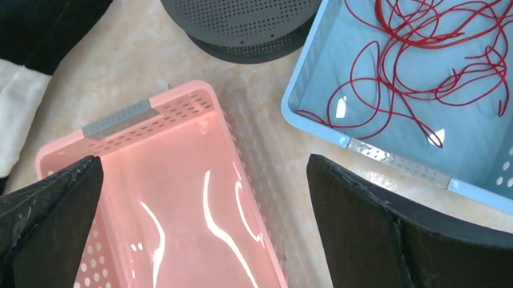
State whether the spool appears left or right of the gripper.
Right for the spool.
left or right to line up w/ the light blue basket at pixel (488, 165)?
Right.
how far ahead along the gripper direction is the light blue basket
The light blue basket is 3.6 inches ahead.
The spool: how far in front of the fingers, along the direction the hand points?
Still 8.7 inches.
